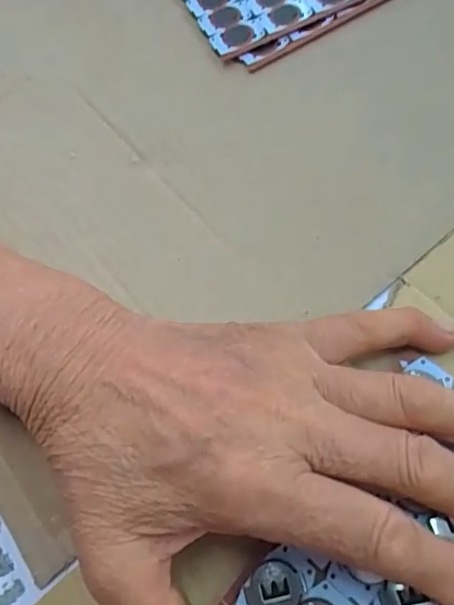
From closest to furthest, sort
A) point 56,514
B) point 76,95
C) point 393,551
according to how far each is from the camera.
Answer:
point 393,551, point 56,514, point 76,95

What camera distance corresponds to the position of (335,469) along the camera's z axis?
171 millimetres

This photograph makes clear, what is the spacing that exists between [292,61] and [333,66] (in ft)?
0.080

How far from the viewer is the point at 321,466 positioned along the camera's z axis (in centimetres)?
17.1

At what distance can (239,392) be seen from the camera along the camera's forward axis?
176mm

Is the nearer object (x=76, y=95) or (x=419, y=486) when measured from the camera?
(x=419, y=486)

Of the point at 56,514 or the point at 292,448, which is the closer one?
the point at 292,448

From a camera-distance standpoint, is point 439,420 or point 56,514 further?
point 56,514

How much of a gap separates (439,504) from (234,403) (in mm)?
73

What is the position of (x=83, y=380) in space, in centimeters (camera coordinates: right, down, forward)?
(-4.9, 2.7, 18.1)

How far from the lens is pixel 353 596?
19.0 cm

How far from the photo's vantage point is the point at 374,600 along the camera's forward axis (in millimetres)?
188

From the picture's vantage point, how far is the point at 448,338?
0.213m

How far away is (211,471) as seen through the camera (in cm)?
16.0

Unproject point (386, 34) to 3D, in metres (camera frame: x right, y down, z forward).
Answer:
(0.093, -0.156, 0.298)

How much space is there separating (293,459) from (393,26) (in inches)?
10.15

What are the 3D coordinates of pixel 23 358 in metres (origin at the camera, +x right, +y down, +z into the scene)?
(-0.071, 0.020, 0.184)

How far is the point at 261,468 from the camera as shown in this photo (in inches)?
6.24

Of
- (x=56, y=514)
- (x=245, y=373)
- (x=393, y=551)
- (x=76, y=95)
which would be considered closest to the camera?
(x=393, y=551)

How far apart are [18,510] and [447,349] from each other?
0.188m

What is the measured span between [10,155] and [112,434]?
0.192m

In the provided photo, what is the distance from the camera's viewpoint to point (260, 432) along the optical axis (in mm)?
164

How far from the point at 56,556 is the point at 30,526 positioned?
1.6cm
